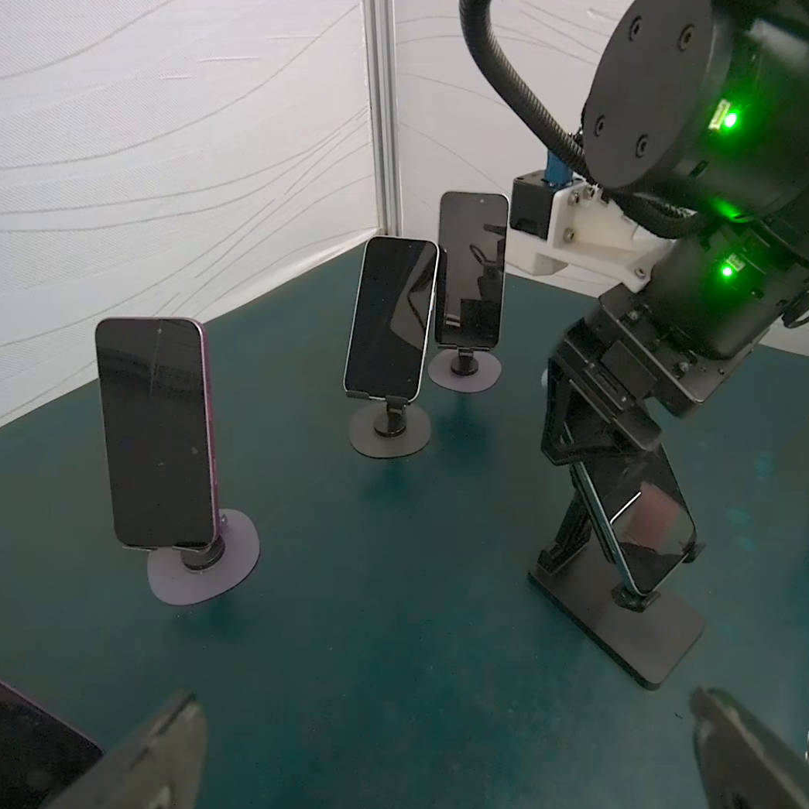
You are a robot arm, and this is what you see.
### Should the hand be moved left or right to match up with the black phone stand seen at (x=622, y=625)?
Right.

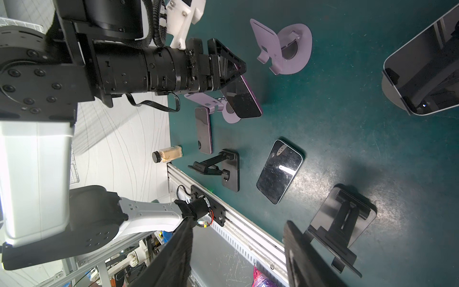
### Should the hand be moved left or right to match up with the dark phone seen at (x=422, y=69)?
Right.

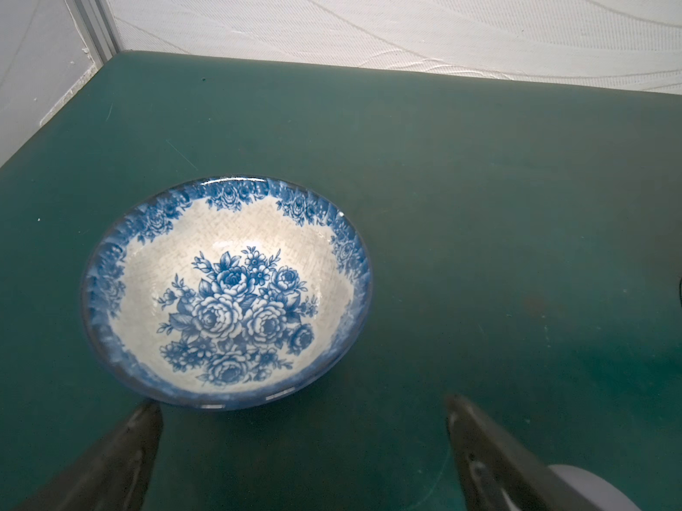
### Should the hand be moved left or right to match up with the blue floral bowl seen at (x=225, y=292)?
Left.

